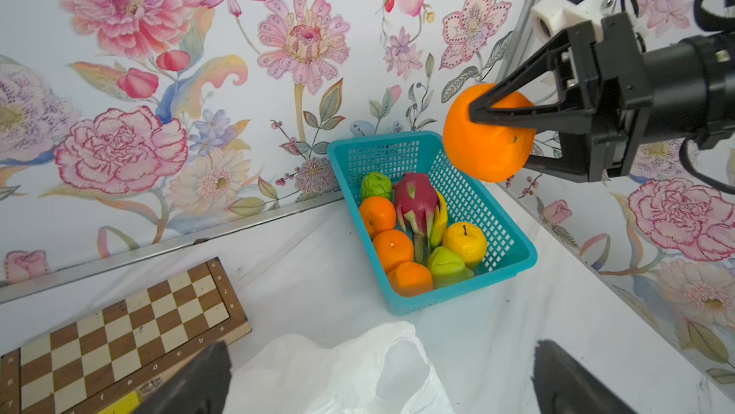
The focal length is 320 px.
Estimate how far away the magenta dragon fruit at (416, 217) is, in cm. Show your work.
Real size ~ 7.0 cm
Endpoints: (398, 221), (435, 215)
Size in the image = sqrt((435 - 398)**2 + (221 - 215)**2) = 37 px
Depth = focal length * real size / size in the image = 320 * 7.0 / 37 = 60.5 cm
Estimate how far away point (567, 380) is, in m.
0.079
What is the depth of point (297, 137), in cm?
59.7
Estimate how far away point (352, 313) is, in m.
0.495
